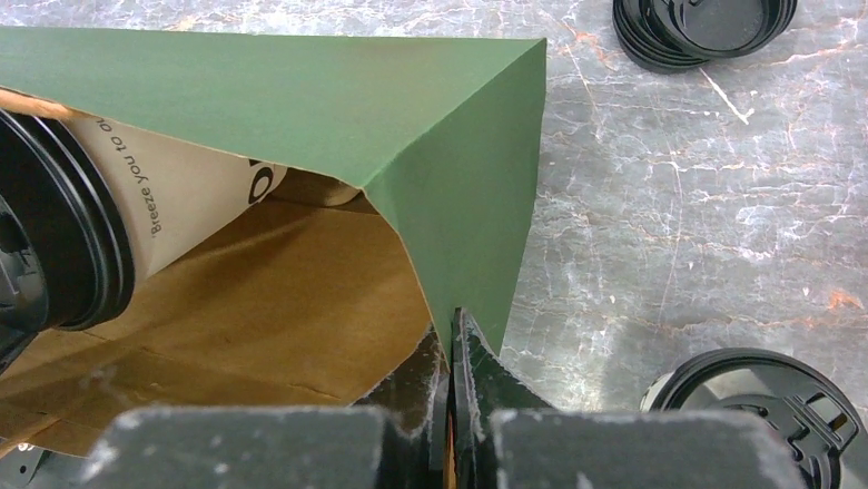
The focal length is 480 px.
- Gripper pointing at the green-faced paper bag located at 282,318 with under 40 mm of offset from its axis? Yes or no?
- no
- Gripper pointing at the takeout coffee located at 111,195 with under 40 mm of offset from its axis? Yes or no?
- no
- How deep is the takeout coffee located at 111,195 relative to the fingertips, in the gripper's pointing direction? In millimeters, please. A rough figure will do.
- 27 mm
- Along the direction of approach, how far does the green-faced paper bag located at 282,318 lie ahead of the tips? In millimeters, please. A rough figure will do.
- 46 mm
